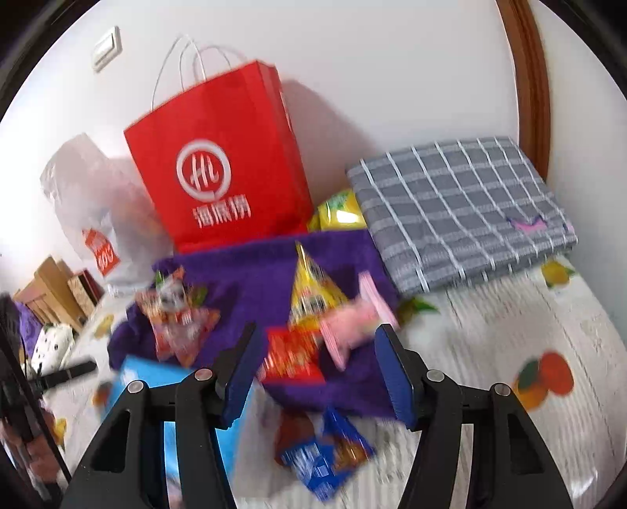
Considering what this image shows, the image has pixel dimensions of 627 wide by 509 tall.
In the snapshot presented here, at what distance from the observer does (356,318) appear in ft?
0.613

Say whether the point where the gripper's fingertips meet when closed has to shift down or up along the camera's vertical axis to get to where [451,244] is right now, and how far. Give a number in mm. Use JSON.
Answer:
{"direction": "up", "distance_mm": 61}

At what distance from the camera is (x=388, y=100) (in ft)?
1.025

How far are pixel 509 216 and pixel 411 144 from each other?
0.203 m

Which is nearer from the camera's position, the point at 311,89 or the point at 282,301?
the point at 282,301

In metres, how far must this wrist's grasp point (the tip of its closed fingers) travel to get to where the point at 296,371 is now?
0.064

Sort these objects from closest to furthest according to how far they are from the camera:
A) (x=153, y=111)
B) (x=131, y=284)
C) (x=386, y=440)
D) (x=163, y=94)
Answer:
(x=386, y=440)
(x=153, y=111)
(x=163, y=94)
(x=131, y=284)

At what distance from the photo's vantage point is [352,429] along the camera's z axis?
13.6 centimetres

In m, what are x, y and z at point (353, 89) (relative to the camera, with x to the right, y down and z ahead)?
(0.055, -0.279, 0.305)

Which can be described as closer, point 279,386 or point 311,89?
point 279,386

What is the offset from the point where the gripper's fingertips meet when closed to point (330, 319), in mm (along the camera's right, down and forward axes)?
(10, 11, 85)

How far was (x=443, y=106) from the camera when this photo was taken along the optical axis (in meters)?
0.307

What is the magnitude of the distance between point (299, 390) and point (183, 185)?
0.298 meters

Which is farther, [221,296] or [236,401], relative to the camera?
[221,296]

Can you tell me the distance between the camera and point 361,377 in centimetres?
15.6

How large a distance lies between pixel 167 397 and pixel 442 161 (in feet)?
1.324

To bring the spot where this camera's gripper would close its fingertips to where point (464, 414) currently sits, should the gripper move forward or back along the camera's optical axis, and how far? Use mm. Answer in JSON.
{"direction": "back", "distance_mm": 69}

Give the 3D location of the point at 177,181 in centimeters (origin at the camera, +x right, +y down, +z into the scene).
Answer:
(-19.8, -12.0, 28.3)

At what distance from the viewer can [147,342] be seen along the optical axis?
0.847 feet

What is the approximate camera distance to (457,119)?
0.317 meters

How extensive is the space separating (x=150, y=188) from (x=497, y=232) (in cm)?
48.6

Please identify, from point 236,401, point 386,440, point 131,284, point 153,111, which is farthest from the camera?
point 131,284

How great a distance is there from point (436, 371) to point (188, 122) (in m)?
0.340

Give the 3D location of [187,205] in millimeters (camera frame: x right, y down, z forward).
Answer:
(-190, -89, 309)

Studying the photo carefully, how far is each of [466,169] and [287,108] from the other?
29.4cm

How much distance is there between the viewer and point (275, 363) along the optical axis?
18.1cm

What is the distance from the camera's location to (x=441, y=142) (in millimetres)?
320
